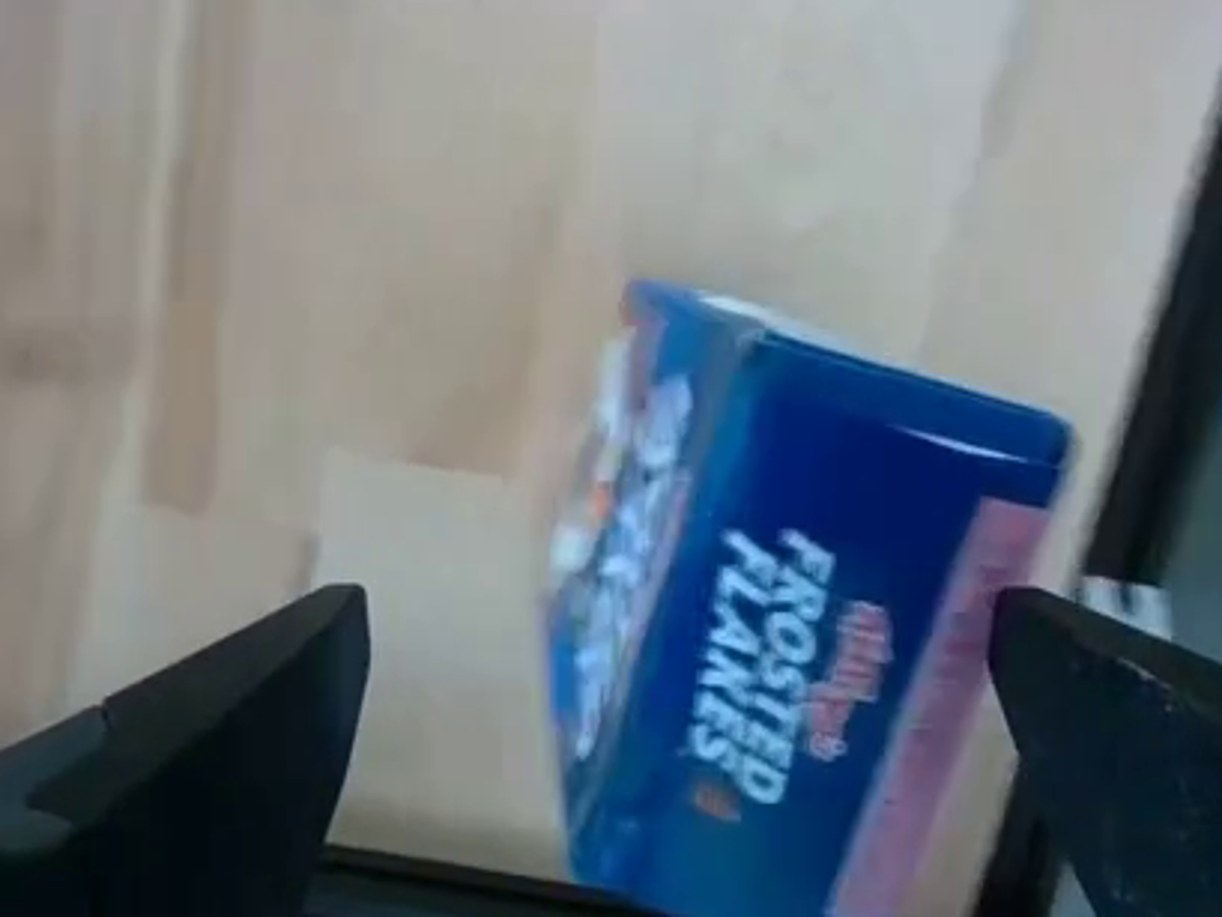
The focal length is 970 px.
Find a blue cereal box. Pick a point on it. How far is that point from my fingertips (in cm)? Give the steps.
Where the fingertips would meet: at (693, 635), depth: about 11.0 cm
Blue cereal box: at (808, 506), depth: about 10.8 cm
Forward = object depth - fingertip depth = 10.8 - 11.0 = -0.2 cm
Right of the fingertips: about 1.3 cm
Down from the fingertips: about -1.5 cm
Straight-line distance = sqrt(forward^2 + right^2 + down^2) = sqrt((-0.2)^2 + 1.3^2 + (-1.5)^2) = 2.0 cm
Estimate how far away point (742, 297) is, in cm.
22.6
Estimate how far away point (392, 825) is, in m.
0.25
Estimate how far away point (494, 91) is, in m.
0.21
